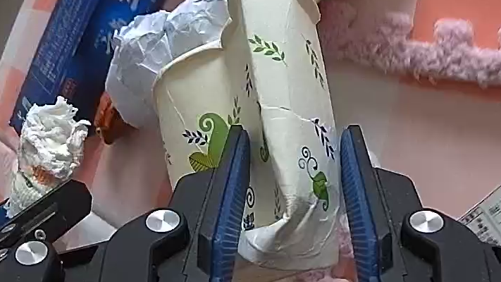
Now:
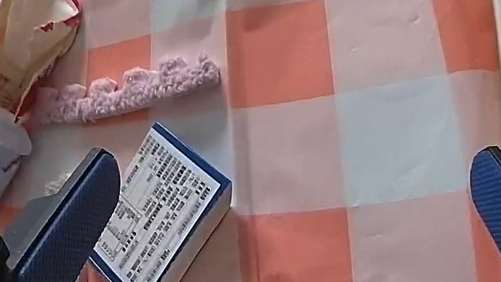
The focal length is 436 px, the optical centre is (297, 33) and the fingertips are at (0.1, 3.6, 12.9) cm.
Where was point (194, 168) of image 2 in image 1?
out of view
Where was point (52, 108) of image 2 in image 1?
[352, 39]
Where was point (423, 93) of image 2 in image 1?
out of view
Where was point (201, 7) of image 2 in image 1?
out of view
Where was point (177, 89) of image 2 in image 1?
out of view
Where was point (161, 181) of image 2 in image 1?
out of view
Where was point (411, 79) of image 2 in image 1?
out of view
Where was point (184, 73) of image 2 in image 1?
out of view
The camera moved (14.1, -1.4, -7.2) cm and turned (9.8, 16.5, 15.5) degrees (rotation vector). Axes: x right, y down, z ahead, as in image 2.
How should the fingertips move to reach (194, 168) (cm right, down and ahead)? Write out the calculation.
Match in image 1: out of view, so can't triangulate
Depth: about 20.2 cm
Right of the camera: about -5.0 cm
Down from the camera: about 6.6 cm
Offset = (right, down, depth) - fingertips = (-5.0, 6.6, 20.2) - (0.1, 3.6, 12.9) = (-5.1, 3.0, 7.3) cm
Would the fingertips close on that exact spot? no
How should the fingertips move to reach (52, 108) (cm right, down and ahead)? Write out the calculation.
Match in image 1: (352, 39)
Lens distortion: too large to triangulate
Depth: about 25.8 cm
Right of the camera: about -16.6 cm
Down from the camera: about 5.0 cm
Offset = (right, down, depth) - fingertips = (-16.6, 5.0, 25.8) - (0.1, 3.6, 12.9) = (-16.7, 1.4, 12.9) cm
Would the fingertips close on that exact spot? no
